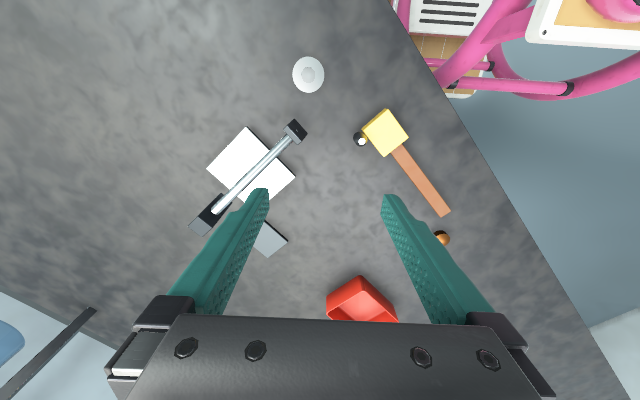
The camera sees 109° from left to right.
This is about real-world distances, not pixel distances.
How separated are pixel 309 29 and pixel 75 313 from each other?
93.2 centimetres

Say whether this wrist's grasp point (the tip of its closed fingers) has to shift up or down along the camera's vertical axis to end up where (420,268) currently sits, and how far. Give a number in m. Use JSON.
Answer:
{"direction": "down", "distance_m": 0.029}

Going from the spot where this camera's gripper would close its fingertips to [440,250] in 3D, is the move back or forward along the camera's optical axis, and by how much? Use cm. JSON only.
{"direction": "back", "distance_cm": 6.2}

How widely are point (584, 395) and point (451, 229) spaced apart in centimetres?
91.6

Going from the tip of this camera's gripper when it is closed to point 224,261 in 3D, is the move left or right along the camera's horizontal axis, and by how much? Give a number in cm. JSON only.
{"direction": "left", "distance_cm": 4.2}

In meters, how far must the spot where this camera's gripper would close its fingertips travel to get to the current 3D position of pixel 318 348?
0.120

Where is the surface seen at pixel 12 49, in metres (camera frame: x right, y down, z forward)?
(-0.508, -0.249, 0.385)

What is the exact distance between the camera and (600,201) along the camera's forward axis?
1483 millimetres

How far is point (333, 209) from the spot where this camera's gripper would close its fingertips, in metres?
0.340

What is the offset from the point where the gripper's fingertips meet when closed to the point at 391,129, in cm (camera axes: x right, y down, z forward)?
(12.2, -12.6, 24.3)

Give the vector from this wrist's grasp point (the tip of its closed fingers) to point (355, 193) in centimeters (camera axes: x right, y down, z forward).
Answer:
(7.1, -1.5, 32.2)

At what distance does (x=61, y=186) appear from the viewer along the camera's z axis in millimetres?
488

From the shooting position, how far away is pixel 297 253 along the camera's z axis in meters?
0.558

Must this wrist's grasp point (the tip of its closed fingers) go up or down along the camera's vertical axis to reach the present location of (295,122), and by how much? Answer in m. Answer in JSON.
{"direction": "up", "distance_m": 0.127}

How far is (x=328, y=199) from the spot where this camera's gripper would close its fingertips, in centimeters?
32.9

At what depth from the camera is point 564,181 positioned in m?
1.428

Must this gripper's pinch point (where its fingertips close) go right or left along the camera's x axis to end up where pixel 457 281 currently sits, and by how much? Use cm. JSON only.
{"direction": "right", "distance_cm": 4.8}

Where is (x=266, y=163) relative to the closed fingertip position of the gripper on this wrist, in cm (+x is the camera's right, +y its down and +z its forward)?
(-9.0, -5.9, 20.4)

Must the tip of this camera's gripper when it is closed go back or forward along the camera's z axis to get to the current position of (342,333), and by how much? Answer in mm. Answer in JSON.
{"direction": "back", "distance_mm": 112}

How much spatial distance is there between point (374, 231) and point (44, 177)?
0.704 metres
